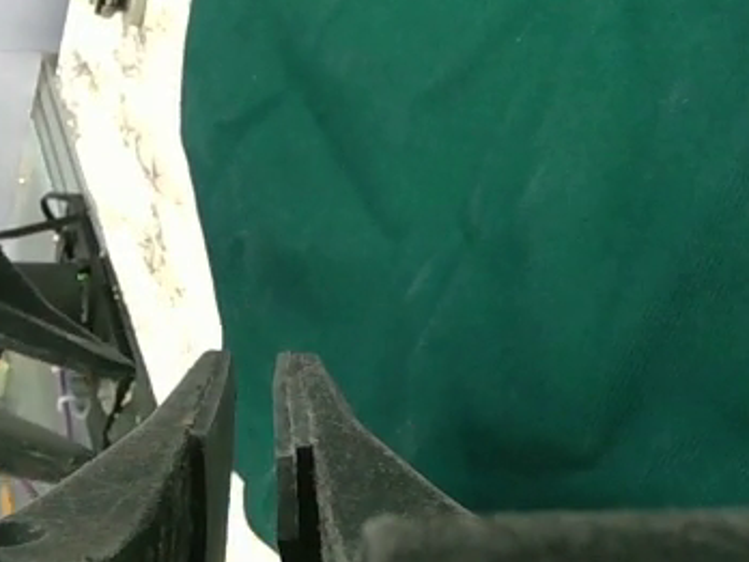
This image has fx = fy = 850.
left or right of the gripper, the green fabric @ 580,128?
right

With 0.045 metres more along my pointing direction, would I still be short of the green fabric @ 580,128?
no

